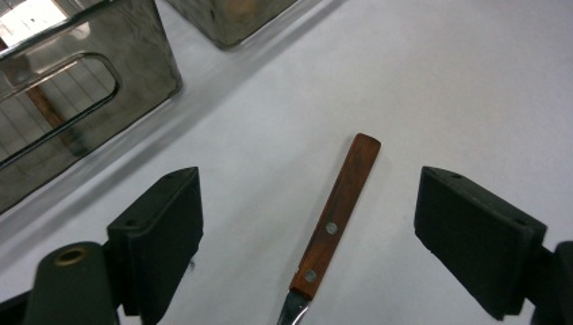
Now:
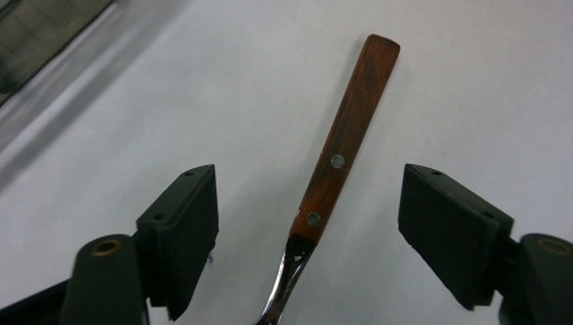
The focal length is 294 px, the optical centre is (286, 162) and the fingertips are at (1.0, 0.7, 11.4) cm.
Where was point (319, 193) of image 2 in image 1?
[316, 254]
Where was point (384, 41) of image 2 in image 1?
[369, 138]
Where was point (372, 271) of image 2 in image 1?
out of view
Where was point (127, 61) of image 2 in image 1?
[172, 139]
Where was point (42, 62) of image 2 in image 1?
[110, 136]
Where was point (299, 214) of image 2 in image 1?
[298, 271]
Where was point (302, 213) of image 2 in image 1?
[300, 270]
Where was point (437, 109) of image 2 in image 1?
[411, 192]
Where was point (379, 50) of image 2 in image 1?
[364, 145]
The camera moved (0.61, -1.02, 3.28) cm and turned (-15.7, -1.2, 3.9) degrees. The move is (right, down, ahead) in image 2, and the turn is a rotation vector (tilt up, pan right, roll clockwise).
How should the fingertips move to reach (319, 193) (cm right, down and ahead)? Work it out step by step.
In image 1: (316, 254)
Lens distortion: small
Without the rotation = (316, 254) rotated by (15.7, 1.2, -3.9) degrees = (324, 168)
Parallax in y = 168 - 193 = -25 px
Pixels from centre = 168 - 162 = 6 px
Depth = (focal length * move down - pixels from centre * move ahead) / parallax = (294 * (-1.02) - 6 * 3.28) / (-25) = (-299.88 - 19.68) / (-25) = -319.56 / (-25) = 12.8 cm
Right of the camera = (x - centre x) * depth / focal length = (319 - 286) * 12.8 / 294 = 1.4 cm
Down from the camera = (y - centre y) * depth / focal length = (193 - 162) * 12.8 / 294 = 1.3 cm
From the fingertips = (right, down, depth) - fingertips = (1.4, 1.3, 12.8) - (1.0, 0.7, 11.4) = (0.4, 0.6, 1.4) cm
If I closed now, would that point be between the fingertips? maybe
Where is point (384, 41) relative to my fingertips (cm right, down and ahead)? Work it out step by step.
In image 1: (369, 138)
Lens distortion: small
Without the rotation = (369, 138) rotated by (15.7, 1.2, -3.9) degrees = (377, 46)
Parallax in x = 377 - 384 = -7 px, too small to triangulate
Depth by eye ~ 13.4 cm
Right of the camera = (x - centre x) * depth / focal length = (384 - 286) * 13.4 / 294 = 4.5 cm
Down from the camera = (y - centre y) * depth / focal length = (41 - 162) * 13.4 / 294 = -5.5 cm
From the fingertips = (right, down, depth) - fingertips = (4.5, -5.5, 13.4) - (1.0, 0.7, 11.4) = (3.5, -6.2, 2.0) cm
If I closed now, would that point be between the fingertips? no
